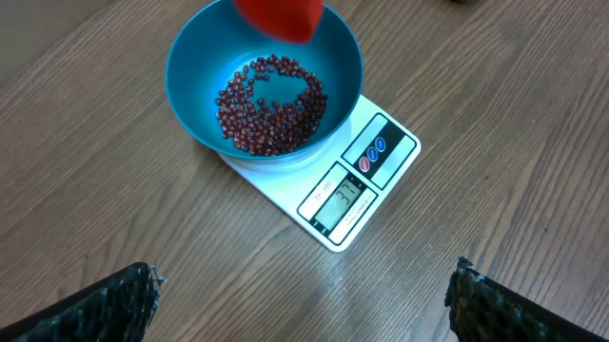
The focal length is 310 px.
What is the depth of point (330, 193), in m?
0.311
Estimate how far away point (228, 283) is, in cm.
30.5
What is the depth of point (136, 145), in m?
0.349
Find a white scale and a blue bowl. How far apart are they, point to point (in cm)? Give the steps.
White scale: at (328, 184), depth ≈ 31.3 cm
Blue bowl: at (219, 43), depth ≈ 30.4 cm
Difference across the image ≈ 17.7 cm
Depth difference = 31.3 − 30.4 = 0.9 cm
Straight-line distance = √(difference across the image² + depth difference²) = √(17.7² + 0.9²) = 17.7 cm
